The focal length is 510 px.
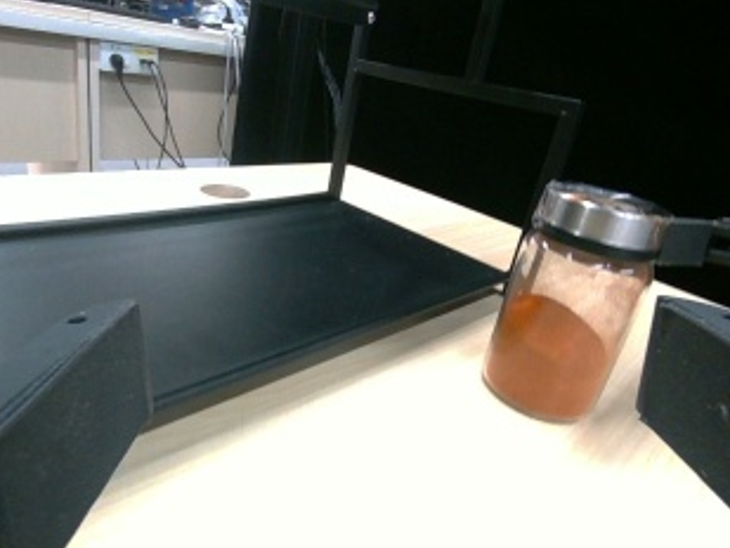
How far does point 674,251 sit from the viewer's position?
0.252m

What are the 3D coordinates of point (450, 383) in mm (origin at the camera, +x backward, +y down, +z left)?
(-270, 58, -44)

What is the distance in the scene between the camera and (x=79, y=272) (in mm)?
301

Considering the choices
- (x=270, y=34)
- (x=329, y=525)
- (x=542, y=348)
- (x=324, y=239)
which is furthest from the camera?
(x=270, y=34)

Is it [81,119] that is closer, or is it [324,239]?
[324,239]

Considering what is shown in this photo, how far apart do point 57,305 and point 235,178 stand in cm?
33.3

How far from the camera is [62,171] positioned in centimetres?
150.0

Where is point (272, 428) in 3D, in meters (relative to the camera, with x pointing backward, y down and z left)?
(-0.218, 0.066, 0.040)

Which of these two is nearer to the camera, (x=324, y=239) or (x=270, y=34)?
(x=324, y=239)

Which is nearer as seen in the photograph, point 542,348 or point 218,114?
point 542,348

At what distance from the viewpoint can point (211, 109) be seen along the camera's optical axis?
69.51 inches

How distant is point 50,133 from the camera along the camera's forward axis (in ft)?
4.720

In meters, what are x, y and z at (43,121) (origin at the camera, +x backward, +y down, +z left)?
(-1.413, -0.429, 0.904)

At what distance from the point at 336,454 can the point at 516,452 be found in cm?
8.2

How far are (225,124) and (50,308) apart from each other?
169.3 cm

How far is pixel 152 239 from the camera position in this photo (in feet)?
1.177

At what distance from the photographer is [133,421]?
8.8cm

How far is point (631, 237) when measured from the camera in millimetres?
221

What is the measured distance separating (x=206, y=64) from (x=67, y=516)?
1.843m

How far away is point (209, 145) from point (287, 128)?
1.616ft

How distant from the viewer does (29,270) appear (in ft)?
0.962

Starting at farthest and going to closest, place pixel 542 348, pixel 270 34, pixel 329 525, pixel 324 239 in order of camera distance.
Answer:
pixel 270 34, pixel 324 239, pixel 542 348, pixel 329 525
